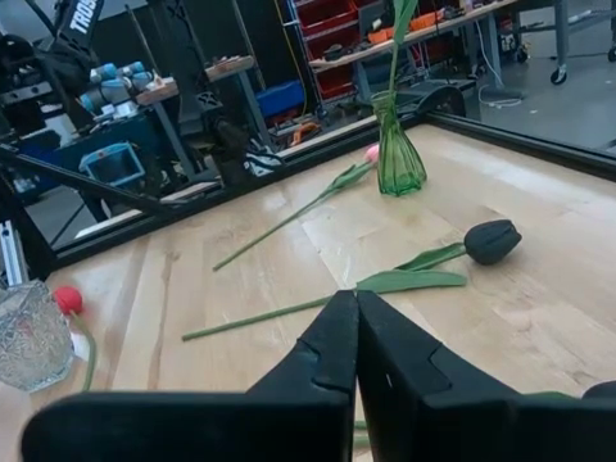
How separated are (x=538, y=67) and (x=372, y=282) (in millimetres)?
4341

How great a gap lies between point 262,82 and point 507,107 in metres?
2.575

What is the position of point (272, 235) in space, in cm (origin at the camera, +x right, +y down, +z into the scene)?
(-4.7, 0.6, 56.3)

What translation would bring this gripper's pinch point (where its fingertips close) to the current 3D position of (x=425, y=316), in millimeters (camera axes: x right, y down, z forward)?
(82, 50, 226)

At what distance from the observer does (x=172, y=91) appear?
259.4 cm

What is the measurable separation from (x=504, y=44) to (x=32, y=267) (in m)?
4.376

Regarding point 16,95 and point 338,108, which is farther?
point 338,108

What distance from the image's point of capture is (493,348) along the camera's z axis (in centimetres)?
28.6

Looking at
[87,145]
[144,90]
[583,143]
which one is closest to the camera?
[583,143]

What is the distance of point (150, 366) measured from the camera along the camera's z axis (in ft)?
1.305

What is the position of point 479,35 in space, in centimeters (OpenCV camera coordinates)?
(145.5, -166.2, 347.7)

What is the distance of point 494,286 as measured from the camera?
337mm

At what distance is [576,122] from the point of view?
2.514 meters

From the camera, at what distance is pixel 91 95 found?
2504 millimetres

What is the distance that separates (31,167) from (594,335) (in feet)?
2.468

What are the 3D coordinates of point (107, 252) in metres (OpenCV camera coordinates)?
(-0.347, 0.037, 0.724)

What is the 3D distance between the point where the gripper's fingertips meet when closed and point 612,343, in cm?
24.0

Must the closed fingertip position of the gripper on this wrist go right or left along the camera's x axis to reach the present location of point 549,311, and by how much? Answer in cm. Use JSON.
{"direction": "right", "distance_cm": 16.3}

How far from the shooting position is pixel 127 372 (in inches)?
15.72

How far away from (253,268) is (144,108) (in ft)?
8.092

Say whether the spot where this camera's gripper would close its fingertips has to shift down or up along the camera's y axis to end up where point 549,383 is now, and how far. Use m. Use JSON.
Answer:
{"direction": "down", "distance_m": 0.074}

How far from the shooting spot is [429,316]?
13.15 inches

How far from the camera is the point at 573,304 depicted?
29.5 cm

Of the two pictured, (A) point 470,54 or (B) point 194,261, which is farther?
(A) point 470,54

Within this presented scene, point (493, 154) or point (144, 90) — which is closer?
point (493, 154)

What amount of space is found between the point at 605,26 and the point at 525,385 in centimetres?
475.3

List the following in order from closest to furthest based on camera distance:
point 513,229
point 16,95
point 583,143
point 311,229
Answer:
point 513,229 → point 16,95 → point 311,229 → point 583,143
